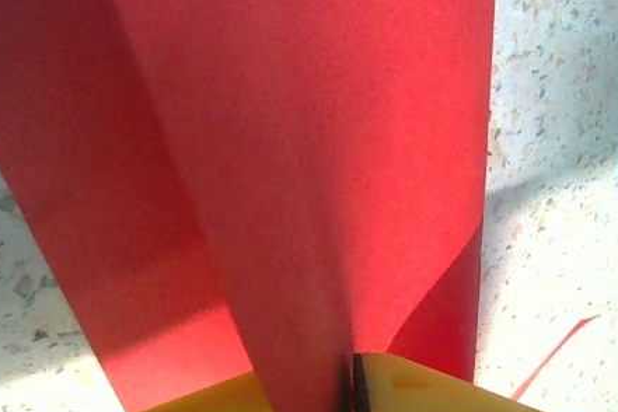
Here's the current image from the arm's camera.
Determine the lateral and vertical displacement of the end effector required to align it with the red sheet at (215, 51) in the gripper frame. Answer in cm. left 2.0cm, up 5.2cm
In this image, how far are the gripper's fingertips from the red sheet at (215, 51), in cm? 5.8cm
